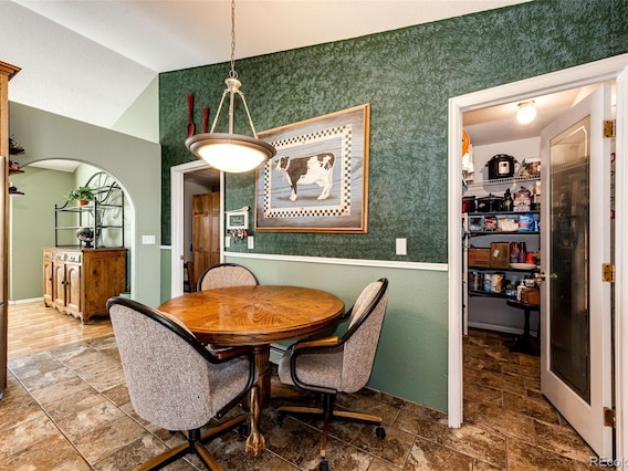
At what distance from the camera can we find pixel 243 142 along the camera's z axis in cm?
154

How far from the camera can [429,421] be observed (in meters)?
1.85

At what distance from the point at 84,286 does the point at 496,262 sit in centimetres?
544

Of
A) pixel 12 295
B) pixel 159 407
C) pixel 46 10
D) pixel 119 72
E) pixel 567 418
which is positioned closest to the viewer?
pixel 159 407

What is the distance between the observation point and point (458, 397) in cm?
184

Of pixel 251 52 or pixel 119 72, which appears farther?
pixel 119 72

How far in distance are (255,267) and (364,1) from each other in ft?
7.72

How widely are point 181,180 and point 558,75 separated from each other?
3.78m

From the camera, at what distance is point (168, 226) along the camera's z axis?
147 inches

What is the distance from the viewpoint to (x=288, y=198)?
263 cm

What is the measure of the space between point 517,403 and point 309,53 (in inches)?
130

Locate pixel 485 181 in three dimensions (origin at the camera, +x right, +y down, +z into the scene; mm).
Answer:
(2259, -707, 3724)

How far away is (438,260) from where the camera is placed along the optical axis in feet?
6.30

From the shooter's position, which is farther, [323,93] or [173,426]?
[323,93]

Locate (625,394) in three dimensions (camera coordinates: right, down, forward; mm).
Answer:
(1557, 796, 1433)

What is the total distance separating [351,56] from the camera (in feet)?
7.52

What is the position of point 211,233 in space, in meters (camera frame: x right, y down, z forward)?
(-2.00, -0.03, 5.34)

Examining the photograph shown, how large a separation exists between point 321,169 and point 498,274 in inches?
106

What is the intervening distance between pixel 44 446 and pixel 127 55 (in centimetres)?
394

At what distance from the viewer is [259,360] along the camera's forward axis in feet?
5.40

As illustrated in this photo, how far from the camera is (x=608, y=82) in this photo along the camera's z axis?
161 cm

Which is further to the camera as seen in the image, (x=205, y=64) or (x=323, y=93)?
(x=205, y=64)

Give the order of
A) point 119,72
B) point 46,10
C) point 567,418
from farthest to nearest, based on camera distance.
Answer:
point 119,72
point 46,10
point 567,418
